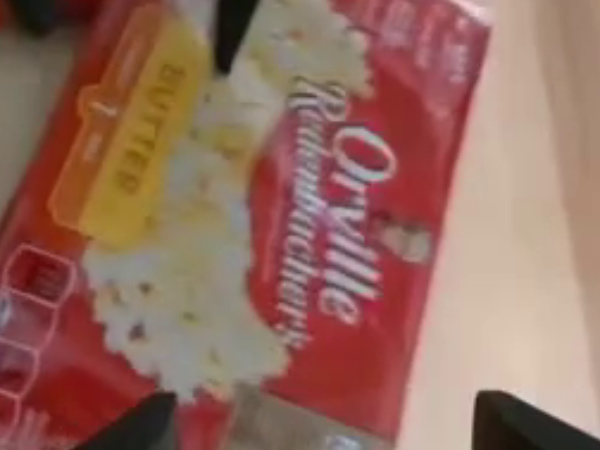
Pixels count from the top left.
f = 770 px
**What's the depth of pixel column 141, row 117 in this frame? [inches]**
~7.4 in

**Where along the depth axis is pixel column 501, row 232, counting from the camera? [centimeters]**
~22.9 cm

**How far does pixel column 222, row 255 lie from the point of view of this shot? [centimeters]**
~18.1 cm

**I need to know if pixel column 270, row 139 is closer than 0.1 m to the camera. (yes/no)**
No

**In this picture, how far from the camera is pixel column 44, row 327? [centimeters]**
~16.2 cm

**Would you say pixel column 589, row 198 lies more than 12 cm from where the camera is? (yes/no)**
Yes

